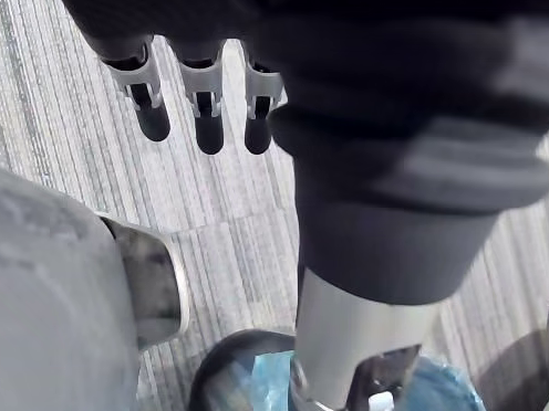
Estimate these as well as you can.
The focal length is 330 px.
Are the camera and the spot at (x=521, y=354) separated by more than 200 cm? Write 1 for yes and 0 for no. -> 0
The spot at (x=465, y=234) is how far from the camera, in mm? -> 59 mm
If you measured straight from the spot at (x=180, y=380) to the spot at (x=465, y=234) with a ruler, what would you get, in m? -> 0.430 m
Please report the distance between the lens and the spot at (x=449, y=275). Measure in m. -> 0.065 m
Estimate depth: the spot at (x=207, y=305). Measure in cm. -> 43.0 cm
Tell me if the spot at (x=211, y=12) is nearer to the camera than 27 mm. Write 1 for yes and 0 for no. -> 0
